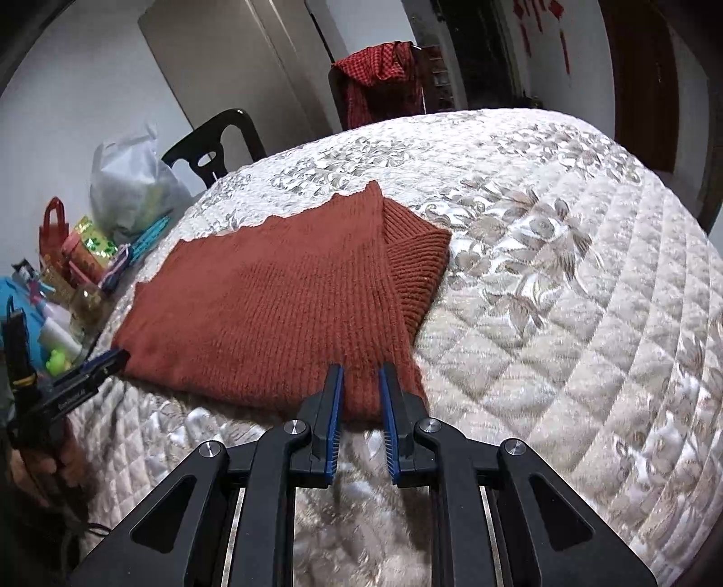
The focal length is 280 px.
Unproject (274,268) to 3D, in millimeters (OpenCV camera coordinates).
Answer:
(-65, -26, 203)

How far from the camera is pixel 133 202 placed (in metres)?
0.589

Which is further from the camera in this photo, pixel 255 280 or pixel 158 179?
pixel 158 179

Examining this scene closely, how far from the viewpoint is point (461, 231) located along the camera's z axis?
0.627 ft

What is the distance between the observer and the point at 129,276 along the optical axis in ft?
1.497

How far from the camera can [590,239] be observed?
0.144 meters

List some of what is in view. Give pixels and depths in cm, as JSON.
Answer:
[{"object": "sleeve", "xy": [416, 267], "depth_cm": 16.3}, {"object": "sweater", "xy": [280, 307], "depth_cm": 16.9}]

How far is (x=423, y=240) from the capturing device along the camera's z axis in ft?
0.576

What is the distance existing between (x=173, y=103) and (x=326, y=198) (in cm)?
123.7

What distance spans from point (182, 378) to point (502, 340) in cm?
20.5

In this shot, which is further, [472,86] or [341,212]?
[472,86]

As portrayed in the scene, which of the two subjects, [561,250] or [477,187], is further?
[477,187]

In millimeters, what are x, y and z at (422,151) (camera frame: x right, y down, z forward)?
(79, -189, 306)

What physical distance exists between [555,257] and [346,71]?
98.9cm

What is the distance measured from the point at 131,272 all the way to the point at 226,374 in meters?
0.547

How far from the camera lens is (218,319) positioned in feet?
0.601

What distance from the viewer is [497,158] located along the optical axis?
246 millimetres

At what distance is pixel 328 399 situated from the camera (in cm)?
9.5
